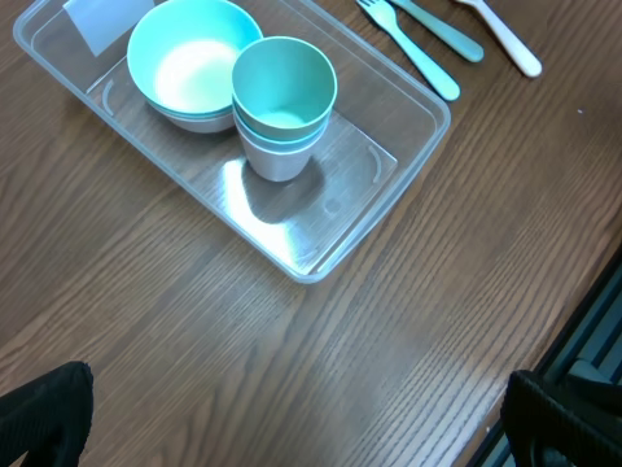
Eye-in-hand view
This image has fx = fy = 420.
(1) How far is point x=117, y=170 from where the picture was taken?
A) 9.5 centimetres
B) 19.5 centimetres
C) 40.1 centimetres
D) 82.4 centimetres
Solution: C) 40.1 centimetres
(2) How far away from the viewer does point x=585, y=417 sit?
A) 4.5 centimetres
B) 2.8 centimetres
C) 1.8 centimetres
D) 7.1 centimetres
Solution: D) 7.1 centimetres
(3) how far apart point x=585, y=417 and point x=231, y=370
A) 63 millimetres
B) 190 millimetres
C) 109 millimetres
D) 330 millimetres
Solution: D) 330 millimetres
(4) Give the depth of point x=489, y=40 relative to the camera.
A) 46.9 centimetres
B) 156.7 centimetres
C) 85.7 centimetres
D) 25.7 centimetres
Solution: A) 46.9 centimetres
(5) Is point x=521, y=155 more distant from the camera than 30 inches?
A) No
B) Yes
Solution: A) No
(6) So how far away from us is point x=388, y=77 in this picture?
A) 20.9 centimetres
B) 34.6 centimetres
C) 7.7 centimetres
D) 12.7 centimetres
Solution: B) 34.6 centimetres
